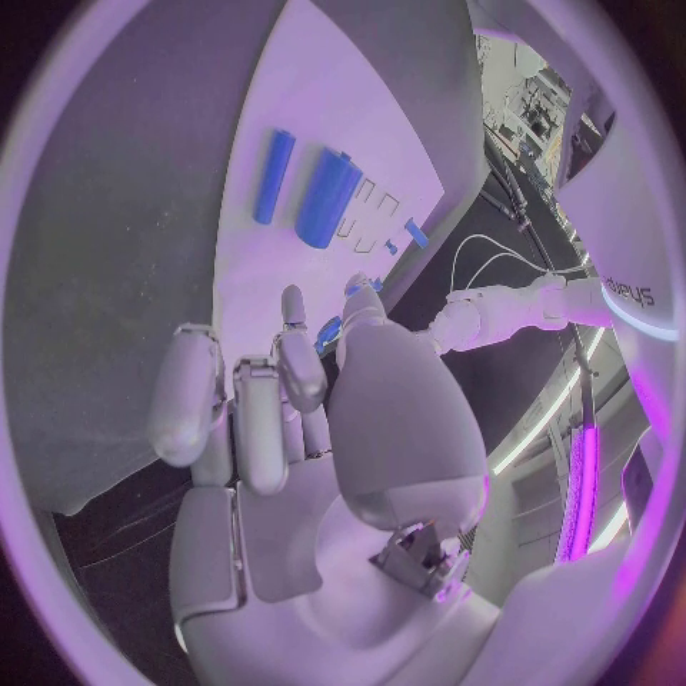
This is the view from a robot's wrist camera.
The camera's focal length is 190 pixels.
viewer distance to the cylinders @ (327, 197) - 4.9 inches
viewer distance to the spot at (320, 236) - 5.7 inches
viewer distance to the spot at (233, 219) - 4.3 inches
